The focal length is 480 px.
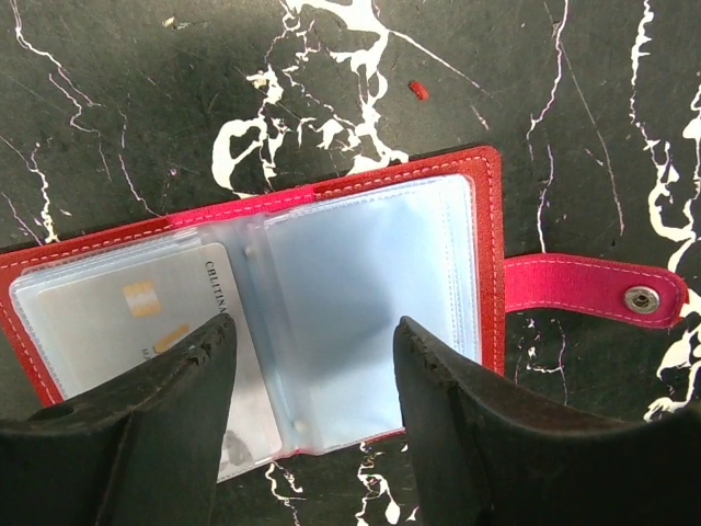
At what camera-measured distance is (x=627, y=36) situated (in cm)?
14.5

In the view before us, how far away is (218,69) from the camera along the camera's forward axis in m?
0.124

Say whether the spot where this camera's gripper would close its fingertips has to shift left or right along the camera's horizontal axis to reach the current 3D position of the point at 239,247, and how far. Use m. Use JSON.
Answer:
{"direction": "left", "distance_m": 0.021}

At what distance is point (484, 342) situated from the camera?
0.177 m

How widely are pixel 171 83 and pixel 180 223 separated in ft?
0.127

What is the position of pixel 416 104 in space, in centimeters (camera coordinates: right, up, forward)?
(1.9, 4.6, 14.0)

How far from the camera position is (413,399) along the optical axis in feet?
0.377

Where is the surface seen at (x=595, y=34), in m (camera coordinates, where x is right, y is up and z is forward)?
(0.071, 0.067, 0.143)

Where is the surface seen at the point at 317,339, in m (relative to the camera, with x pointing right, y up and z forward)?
(-0.011, -0.025, 0.154)

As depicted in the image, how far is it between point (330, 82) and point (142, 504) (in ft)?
0.362

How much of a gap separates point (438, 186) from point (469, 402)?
8.1cm

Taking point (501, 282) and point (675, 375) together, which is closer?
point (501, 282)

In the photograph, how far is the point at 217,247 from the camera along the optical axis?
0.137 m

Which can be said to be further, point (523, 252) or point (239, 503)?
point (239, 503)

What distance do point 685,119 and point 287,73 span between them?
0.428 feet

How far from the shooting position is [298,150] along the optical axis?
0.452ft

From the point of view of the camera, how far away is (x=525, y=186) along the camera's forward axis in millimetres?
158

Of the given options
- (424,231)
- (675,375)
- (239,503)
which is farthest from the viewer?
(675,375)

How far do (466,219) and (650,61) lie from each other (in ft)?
0.238

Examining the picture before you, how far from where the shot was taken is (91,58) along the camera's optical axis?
0.383ft

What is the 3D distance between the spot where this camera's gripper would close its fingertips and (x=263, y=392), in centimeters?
3.2

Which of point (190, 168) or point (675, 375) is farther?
point (675, 375)

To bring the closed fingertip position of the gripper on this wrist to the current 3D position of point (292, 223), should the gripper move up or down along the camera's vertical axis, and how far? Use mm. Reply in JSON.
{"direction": "up", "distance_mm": 31}

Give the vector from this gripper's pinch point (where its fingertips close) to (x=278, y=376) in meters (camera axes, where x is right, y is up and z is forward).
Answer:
(-0.012, -0.019, 0.009)

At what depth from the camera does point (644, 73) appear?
0.151 m

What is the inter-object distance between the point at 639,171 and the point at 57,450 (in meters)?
0.181

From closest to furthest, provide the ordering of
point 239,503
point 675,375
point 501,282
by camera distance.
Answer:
1. point 501,282
2. point 239,503
3. point 675,375
